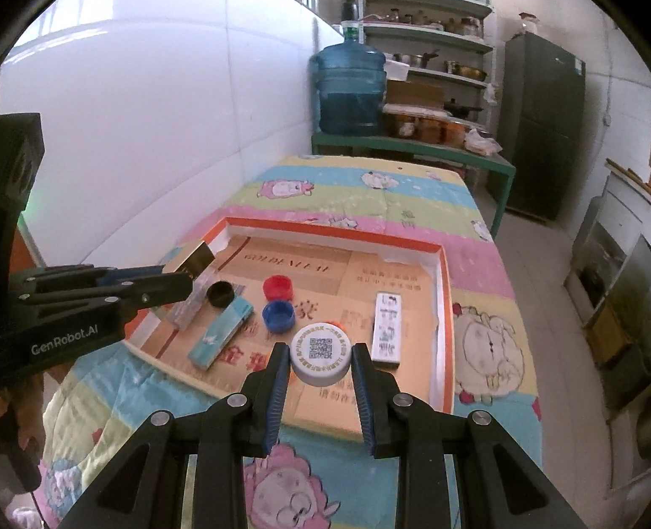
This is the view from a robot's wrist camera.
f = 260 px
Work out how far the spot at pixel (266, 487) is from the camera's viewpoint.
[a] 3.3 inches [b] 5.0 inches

[b] 5.0 inches

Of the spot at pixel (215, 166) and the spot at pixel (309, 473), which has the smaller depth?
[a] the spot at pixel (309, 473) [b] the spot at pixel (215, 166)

[a] the spot at pixel (309, 473)

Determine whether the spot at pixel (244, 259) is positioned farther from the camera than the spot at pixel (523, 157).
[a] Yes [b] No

[b] No

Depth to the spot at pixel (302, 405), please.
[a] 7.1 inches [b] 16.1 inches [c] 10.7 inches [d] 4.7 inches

[a] 7.1 inches

